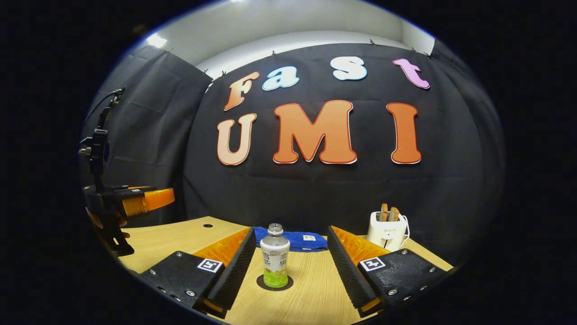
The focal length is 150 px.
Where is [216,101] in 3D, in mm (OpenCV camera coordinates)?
(-538, -538, 862)

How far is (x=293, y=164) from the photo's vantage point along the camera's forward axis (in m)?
0.576

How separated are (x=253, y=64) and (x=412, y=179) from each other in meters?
1.245

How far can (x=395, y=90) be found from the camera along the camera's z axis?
42.5 centimetres

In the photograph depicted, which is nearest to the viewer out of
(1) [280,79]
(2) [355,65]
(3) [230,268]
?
(3) [230,268]

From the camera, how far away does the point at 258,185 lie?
24.86 inches

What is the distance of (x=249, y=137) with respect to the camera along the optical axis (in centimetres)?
66.8

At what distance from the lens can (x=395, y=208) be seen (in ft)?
1.164

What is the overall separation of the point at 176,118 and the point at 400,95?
1.377 metres

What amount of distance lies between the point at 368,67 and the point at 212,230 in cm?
117.4

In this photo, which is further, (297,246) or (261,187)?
(261,187)

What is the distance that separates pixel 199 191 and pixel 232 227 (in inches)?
14.39

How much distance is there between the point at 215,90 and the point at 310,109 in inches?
34.59

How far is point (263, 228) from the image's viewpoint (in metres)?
0.573

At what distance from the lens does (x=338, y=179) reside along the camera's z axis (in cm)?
51.3

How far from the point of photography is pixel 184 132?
2.761 feet

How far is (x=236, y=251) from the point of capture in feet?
0.296

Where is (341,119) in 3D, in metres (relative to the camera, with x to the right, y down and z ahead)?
(0.201, -0.210, 0.517)

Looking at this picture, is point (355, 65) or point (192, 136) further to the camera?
point (192, 136)

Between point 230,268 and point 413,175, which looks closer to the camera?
point 230,268

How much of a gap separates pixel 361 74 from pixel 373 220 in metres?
0.705

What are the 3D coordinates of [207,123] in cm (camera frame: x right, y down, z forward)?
(-57.1, -33.4, 84.1)

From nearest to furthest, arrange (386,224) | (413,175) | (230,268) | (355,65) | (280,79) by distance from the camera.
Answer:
(230,268)
(386,224)
(413,175)
(355,65)
(280,79)
